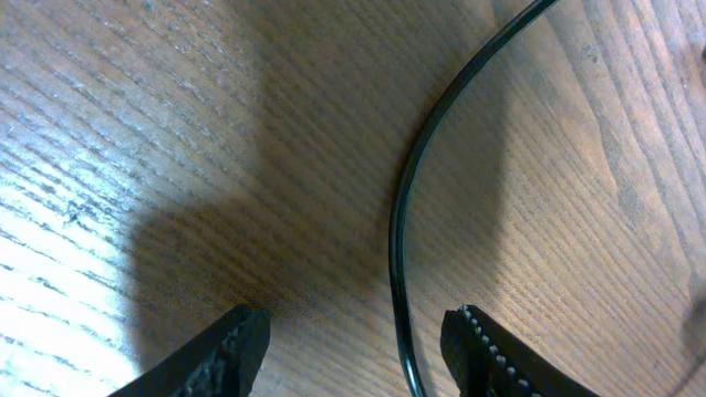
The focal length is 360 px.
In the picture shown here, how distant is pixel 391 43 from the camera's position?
0.100 m

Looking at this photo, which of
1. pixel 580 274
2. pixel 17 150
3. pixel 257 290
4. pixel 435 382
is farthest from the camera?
pixel 580 274

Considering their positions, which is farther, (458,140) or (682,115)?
(682,115)

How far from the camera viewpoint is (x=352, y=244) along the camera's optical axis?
106mm

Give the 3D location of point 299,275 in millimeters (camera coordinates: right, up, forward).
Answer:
(-15, -22, 101)

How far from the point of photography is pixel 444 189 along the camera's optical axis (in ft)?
0.376

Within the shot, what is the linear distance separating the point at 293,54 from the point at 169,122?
0.112 ft

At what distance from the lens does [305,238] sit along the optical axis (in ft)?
0.327

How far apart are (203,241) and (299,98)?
0.044 metres

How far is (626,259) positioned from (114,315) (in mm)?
193

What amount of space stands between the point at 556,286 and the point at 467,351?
7.8cm

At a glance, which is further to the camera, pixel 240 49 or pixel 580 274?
pixel 580 274

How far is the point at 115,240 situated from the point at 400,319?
82 millimetres

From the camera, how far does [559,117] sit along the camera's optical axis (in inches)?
5.05

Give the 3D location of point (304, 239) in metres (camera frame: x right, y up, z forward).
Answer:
(-0.013, -0.011, 0.100)

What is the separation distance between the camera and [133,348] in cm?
8.8

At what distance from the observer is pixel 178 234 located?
87 mm

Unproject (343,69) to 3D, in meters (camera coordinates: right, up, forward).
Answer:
(-0.003, 0.035, 0.096)

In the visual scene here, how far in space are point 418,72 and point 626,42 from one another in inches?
3.69

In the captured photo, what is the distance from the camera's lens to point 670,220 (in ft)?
0.542

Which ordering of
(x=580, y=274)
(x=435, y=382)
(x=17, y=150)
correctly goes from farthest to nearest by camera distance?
(x=580, y=274) > (x=435, y=382) > (x=17, y=150)

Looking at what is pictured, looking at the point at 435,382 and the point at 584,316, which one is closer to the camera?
the point at 435,382

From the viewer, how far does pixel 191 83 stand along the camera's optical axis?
8.3 cm
